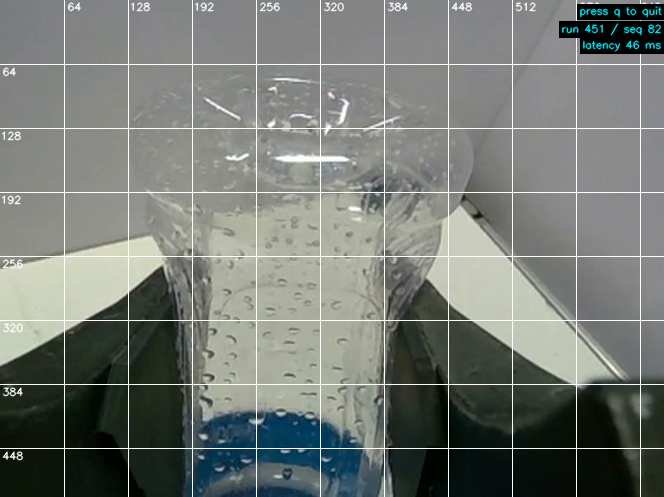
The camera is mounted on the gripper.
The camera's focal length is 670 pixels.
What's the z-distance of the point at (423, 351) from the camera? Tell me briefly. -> Looks like 9.1 centimetres.
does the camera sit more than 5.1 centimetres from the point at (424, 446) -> yes
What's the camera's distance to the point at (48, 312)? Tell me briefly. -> 49.8 centimetres.
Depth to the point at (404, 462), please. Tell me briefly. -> It's 10.4 centimetres away.
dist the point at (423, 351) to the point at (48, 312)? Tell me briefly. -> About 46.6 centimetres apart.
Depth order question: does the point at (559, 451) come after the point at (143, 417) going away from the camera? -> no
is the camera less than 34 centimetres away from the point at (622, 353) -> no
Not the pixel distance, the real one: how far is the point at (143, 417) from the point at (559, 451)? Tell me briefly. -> roughly 6.7 centimetres
